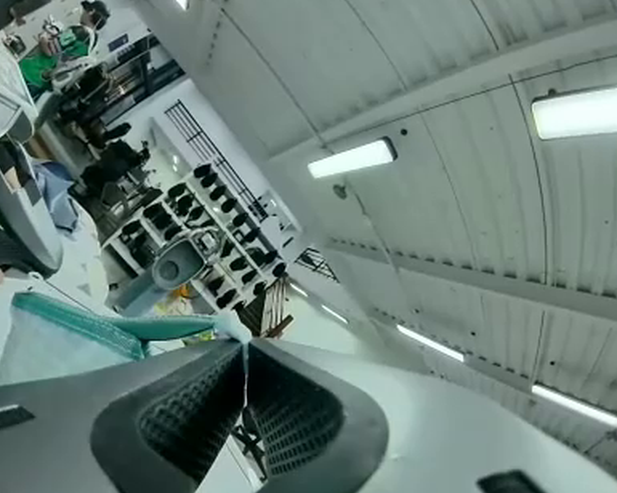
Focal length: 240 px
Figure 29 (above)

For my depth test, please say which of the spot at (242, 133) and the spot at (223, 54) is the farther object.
spot at (242, 133)

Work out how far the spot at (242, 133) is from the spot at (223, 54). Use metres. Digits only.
1.30

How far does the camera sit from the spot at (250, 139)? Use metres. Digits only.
3.76

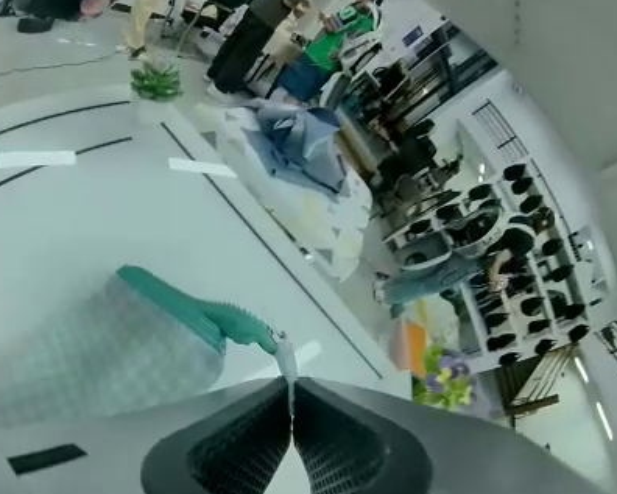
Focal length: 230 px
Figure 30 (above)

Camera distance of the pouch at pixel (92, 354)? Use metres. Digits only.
0.14

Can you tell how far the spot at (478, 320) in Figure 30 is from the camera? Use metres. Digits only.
2.44

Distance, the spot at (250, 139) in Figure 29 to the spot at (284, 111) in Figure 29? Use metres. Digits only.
1.18

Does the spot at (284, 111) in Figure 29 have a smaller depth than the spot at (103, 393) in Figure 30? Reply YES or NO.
NO.

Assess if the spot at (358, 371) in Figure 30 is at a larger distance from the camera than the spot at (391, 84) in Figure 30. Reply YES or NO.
NO.

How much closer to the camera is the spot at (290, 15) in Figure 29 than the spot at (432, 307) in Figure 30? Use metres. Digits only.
0.80

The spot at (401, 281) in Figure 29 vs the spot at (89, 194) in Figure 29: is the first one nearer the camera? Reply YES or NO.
NO.

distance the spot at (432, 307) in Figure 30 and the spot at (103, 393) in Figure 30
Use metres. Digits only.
2.83

